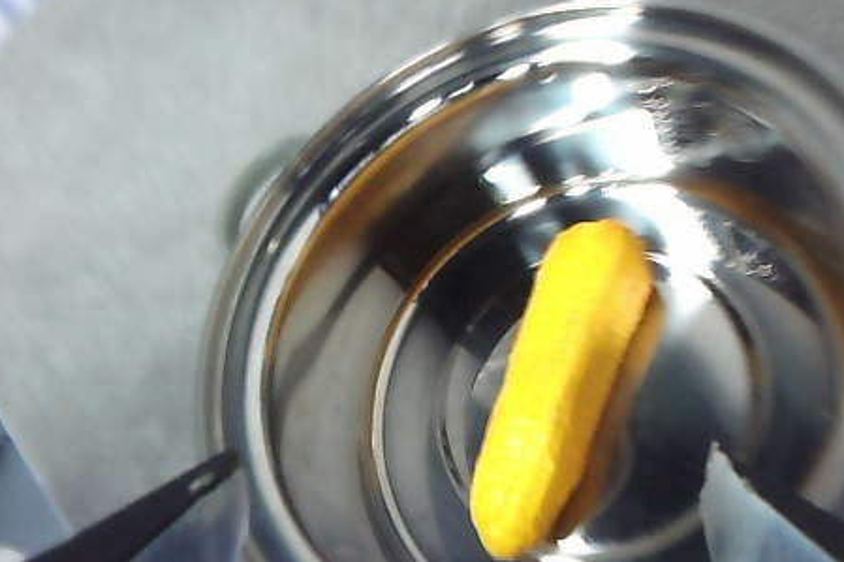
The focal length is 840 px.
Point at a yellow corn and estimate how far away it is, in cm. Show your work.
Pixel: (564, 388)
Edges: (491, 554), (618, 222)
Size in the image = √((618 - 491)² + (554 - 222)²) = 355 px
True size ≈ 13.4 cm
Depth = focal length · true size / size in the image = 840 · 13.4 / 355 = 31.7 cm
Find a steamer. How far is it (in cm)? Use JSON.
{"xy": [294, 235], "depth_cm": 32.6}
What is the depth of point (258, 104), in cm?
58.0
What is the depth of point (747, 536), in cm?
11.4
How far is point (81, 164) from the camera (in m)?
0.631
